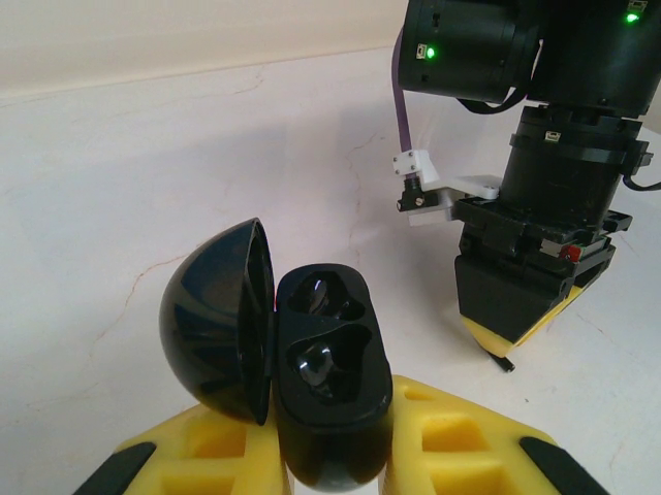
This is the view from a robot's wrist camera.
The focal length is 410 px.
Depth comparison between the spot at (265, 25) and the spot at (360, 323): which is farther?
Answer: The spot at (265, 25), I'd say.
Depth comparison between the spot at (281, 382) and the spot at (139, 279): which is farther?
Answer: The spot at (139, 279), I'd say.
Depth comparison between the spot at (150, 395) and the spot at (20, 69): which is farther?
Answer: The spot at (20, 69), I'd say.
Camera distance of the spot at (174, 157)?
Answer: Maybe 37.9cm.
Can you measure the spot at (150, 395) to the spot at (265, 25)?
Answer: Approximately 53.4cm.
